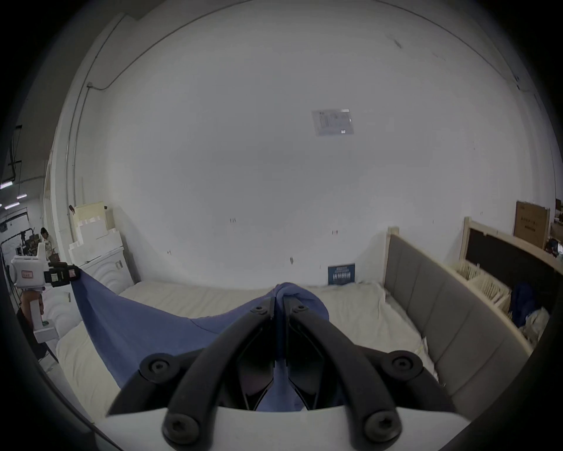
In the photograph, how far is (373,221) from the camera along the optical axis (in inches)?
34.88

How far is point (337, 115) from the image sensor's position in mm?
784

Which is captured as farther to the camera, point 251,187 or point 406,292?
point 251,187

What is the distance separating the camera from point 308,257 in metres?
0.99

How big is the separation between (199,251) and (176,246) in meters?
0.23

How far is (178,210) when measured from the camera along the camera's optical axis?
1.04 metres

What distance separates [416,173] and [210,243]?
1406 mm

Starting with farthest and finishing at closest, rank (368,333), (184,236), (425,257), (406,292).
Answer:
(184,236) → (406,292) → (368,333) → (425,257)

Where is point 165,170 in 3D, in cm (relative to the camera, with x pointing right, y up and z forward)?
(-84.7, 40.3, 98.5)

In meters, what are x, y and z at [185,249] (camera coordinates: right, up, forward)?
(-0.710, -0.175, 1.096)

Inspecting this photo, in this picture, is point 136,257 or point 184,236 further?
point 136,257

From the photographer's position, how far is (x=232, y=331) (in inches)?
2.51

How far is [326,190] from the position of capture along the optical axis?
890 millimetres

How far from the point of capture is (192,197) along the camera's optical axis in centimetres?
100.1

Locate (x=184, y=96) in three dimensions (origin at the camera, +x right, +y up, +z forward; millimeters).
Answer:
(-720, 951, 839)

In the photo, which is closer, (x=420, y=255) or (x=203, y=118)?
(x=420, y=255)

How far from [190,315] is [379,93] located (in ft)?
5.69

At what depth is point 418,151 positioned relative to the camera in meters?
0.74

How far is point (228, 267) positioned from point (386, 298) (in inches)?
38.34

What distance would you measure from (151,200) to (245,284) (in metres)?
0.99

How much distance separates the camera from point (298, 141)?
2.789 ft

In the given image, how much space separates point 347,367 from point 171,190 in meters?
1.30

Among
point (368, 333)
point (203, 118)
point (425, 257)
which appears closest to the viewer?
point (425, 257)
